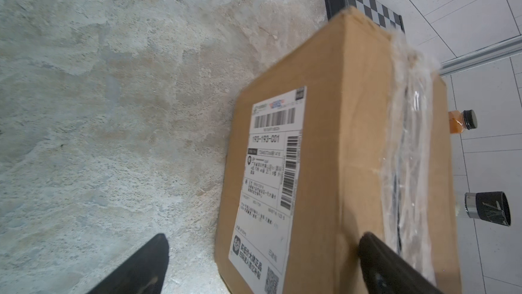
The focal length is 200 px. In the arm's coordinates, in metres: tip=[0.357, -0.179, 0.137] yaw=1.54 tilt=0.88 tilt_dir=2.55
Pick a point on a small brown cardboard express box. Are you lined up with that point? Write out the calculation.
Small brown cardboard express box: pixel (301, 201)
Spot straight below the gripper: (190, 212)
Gap right in the image ≈ 0.020 m
Gap up in the image ≈ 0.018 m
Image right, in the arm's axes = (cos(yaw), sin(yaw)) = (cos(1.54), sin(1.54)) = (0.031, 1.000)
Image up, in the arm's axes = (-sin(yaw), cos(yaw)) = (-1.000, 0.031)
Move = gap right · image right + gap up · image up = 0.020 · (0.031, 1.000) + 0.018 · (-1.000, 0.031) = (-0.017, 0.021) m
New position = tip + move = (0.357, -0.179) + (-0.017, 0.021) = (0.340, -0.158) m
Distance to move = √((-0.017)² + 0.021²) = 0.027 m
Lined up (within 0.02 m)? 0.027 ≥ 0.02, so no
